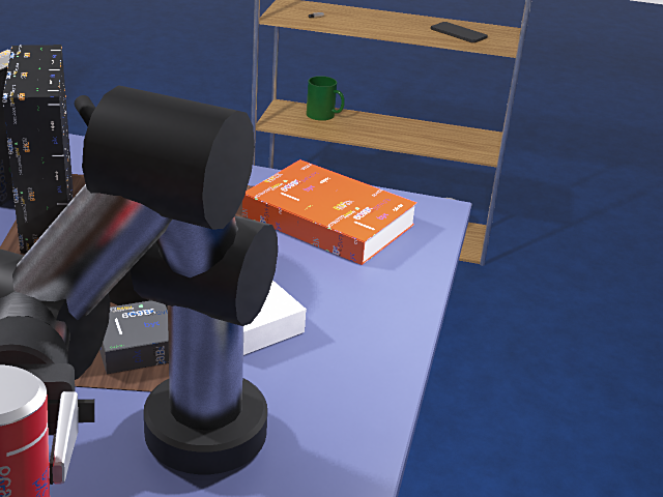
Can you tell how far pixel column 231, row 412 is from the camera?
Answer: roughly 879 mm
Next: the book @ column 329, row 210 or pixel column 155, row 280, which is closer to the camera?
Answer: pixel column 155, row 280
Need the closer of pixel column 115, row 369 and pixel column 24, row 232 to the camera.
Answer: pixel column 115, row 369
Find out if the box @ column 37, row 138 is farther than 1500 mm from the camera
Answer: no
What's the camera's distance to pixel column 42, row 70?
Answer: roughly 1127 mm
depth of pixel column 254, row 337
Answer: roughly 1022 mm
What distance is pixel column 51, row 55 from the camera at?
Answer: roughly 1170 mm
